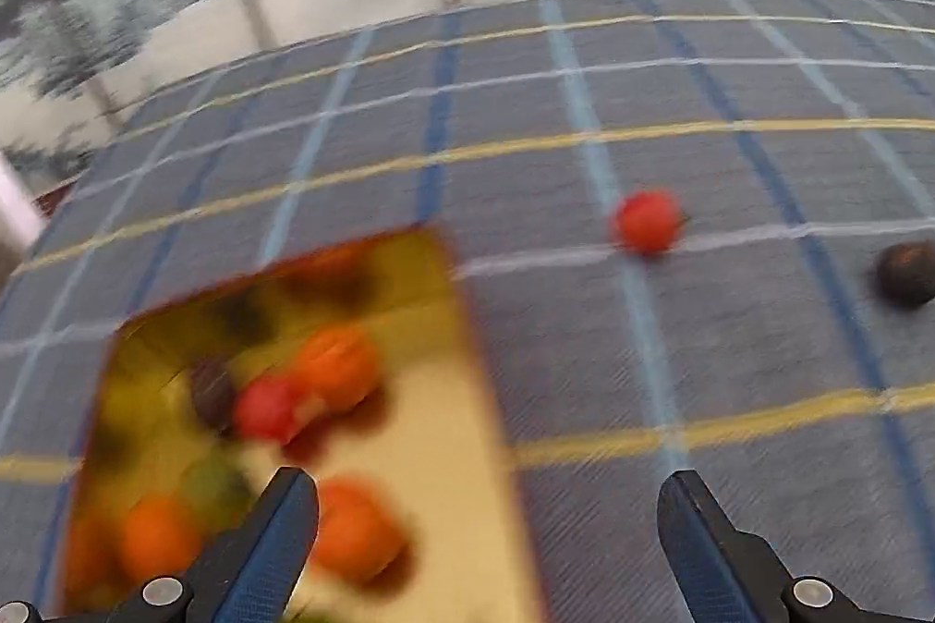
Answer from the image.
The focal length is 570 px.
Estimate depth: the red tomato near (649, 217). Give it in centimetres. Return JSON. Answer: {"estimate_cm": 26.6}
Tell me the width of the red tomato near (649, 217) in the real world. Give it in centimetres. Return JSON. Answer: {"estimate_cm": 3.4}
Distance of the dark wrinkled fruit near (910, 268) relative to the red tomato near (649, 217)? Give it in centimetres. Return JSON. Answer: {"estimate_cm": 13.6}
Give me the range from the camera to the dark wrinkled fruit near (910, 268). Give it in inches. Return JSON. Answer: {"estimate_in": 8.5}
